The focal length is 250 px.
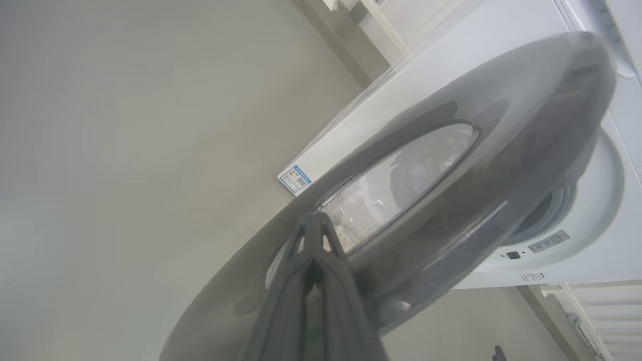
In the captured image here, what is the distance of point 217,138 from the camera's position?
30.36 inches

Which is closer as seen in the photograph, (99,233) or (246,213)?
(99,233)

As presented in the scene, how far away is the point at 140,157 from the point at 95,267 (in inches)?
11.06

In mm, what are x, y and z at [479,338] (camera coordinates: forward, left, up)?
(1212, -789, -737)

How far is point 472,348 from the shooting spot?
1146 millimetres

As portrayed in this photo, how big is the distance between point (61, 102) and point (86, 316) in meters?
0.507

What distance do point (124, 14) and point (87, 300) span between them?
840 millimetres

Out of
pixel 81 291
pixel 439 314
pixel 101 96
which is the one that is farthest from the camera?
pixel 439 314

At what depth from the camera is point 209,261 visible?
62.8 cm

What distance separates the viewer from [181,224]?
62.3cm

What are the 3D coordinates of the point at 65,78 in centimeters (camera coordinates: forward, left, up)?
(57.5, 65.5, 29.2)

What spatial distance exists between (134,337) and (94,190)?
336 millimetres

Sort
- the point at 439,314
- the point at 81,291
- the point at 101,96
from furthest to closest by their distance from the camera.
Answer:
the point at 439,314 → the point at 101,96 → the point at 81,291

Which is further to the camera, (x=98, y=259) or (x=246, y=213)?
(x=246, y=213)

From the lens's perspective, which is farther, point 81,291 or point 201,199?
point 201,199

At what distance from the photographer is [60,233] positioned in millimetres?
475

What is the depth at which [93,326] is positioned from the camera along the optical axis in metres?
0.452

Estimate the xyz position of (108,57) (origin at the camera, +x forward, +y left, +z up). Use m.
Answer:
(0.657, 0.612, 0.389)

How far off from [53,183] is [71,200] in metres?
0.052

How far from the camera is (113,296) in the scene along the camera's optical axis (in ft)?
1.602

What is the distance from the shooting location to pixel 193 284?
58.7cm

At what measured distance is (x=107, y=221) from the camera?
0.531 meters

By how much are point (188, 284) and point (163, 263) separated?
7.6cm
